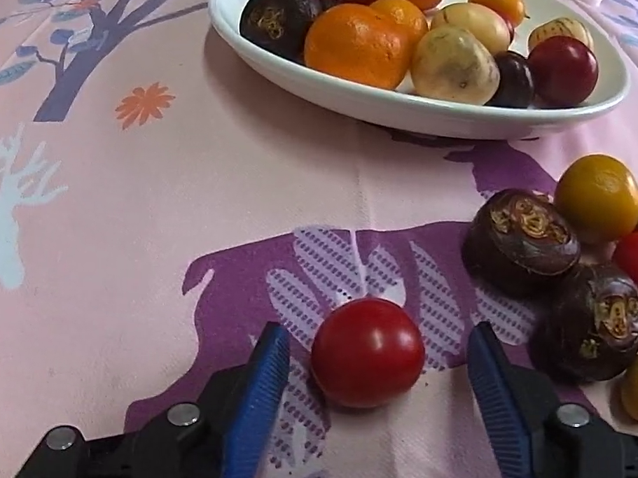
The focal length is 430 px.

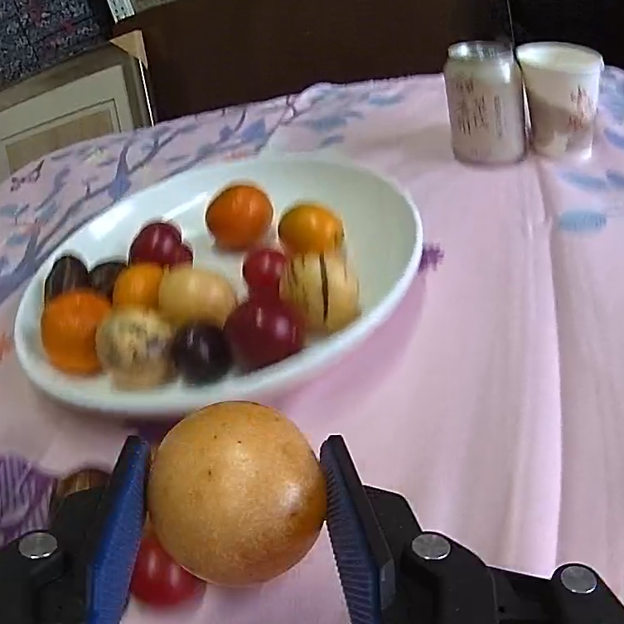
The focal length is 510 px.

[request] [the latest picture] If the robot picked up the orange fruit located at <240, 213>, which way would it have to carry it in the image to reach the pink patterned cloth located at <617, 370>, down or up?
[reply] Down.
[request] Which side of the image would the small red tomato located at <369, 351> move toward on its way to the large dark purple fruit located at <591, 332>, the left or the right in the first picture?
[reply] Right.
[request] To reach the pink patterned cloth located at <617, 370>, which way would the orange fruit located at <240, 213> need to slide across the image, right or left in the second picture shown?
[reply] Right.
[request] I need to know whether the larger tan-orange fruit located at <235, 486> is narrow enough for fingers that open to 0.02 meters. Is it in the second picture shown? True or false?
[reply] False.
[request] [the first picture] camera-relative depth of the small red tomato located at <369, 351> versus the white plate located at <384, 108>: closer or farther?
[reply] Closer.
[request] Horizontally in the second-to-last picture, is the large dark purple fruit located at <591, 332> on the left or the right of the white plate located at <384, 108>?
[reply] Right.
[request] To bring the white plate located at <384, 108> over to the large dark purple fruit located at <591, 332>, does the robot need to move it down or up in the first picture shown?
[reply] Down.
